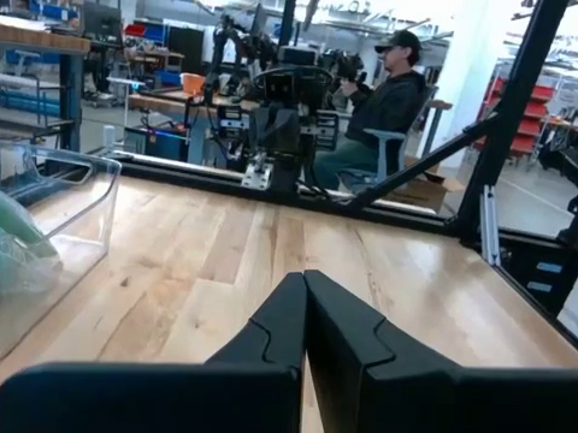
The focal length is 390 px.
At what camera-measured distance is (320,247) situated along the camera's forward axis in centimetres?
61.8

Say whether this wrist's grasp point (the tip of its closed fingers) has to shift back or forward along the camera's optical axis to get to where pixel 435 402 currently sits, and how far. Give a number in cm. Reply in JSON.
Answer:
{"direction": "back", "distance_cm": 7.1}

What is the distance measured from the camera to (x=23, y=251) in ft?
0.973

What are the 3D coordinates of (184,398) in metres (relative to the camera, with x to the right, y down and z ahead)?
(-0.009, 0.017, 0.035)

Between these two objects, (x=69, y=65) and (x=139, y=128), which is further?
(x=139, y=128)

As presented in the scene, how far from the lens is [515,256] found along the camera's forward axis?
2.601 feet

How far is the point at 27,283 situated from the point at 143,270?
0.469ft

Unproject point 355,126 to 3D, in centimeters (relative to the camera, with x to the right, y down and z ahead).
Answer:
(36.5, -49.6, 219.4)

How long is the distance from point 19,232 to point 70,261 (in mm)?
142

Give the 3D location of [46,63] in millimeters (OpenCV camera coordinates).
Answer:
(-1134, -718, 1746)

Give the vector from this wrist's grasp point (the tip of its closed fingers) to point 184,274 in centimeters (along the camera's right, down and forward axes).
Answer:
(-12.9, 5.0, 35.3)

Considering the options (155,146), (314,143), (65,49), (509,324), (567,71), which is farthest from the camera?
(567,71)

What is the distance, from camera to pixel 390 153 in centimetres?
213.6

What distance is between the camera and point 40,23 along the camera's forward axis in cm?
148.4

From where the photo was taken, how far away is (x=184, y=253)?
51.4 cm

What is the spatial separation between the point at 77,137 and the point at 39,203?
1.460 metres

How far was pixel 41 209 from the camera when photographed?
1.802ft

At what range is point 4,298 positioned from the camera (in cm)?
35.6

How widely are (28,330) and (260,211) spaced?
0.446 metres

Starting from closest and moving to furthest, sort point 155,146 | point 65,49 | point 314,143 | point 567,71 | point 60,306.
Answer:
point 60,306 → point 314,143 → point 65,49 → point 155,146 → point 567,71

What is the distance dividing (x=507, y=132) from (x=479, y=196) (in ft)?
0.398

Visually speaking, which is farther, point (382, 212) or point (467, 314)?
point (382, 212)

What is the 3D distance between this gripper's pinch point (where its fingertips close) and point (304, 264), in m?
0.445

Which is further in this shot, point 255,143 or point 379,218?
point 379,218

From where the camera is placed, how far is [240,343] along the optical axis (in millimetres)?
65

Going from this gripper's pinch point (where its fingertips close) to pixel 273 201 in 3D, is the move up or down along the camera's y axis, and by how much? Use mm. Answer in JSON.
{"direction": "up", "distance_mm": 50}

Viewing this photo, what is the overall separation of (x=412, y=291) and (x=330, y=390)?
1.612ft
